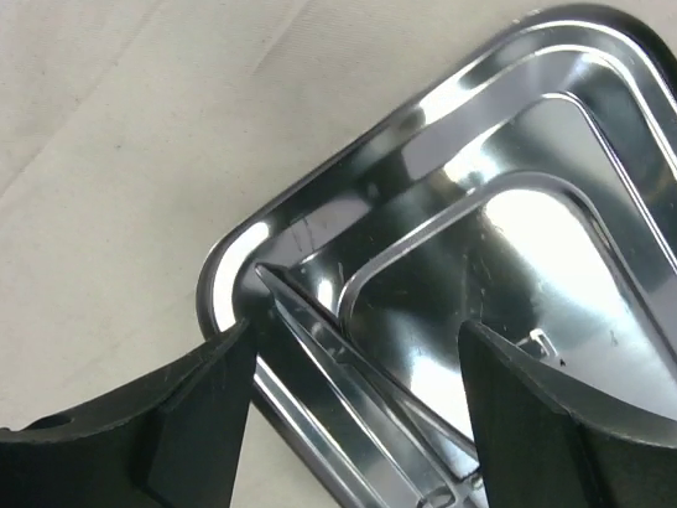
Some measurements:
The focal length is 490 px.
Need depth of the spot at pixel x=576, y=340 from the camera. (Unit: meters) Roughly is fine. 0.16 m.
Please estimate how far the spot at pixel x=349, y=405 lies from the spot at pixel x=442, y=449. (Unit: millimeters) 39 mm.
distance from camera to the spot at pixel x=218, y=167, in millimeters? 161 mm.
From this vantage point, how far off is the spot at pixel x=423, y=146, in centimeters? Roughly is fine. 15 cm.
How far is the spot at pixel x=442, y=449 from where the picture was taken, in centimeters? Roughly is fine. 18 cm.
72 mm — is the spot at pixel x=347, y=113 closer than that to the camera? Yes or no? No.
